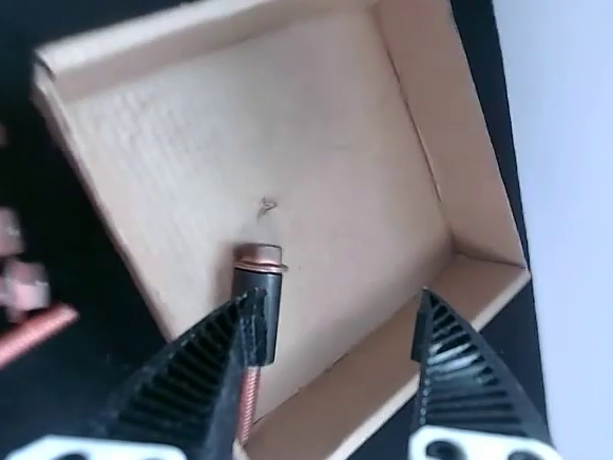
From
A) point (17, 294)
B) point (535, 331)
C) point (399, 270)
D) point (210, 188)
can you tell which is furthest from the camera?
point (535, 331)

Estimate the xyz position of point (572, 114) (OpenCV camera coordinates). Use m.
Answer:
(0.147, -0.064, 0.264)

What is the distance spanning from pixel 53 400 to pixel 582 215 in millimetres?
280

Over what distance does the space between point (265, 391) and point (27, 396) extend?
0.297ft

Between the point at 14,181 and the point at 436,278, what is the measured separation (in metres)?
0.202

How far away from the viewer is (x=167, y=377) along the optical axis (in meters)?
0.092

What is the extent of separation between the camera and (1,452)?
0.155 meters

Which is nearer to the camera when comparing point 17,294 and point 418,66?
point 17,294

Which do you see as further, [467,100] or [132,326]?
[467,100]

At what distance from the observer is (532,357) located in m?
0.321

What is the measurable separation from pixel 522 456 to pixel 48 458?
74mm

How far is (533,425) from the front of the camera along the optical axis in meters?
0.084

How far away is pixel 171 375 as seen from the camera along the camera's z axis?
0.307ft

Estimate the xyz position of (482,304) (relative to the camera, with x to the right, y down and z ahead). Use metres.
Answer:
(0.085, 0.036, 0.228)

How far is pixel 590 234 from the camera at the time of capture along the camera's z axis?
0.277 metres

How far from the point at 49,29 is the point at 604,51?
25.3 centimetres

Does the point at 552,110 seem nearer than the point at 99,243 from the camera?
No

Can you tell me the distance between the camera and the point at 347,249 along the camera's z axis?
0.228 meters

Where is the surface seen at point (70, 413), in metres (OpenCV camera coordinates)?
(-0.082, 0.064, 0.166)

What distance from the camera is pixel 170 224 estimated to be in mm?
182

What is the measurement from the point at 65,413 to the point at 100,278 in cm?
4.8

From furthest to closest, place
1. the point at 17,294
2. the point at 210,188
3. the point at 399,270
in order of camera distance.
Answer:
the point at 399,270, the point at 210,188, the point at 17,294

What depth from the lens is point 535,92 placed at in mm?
276
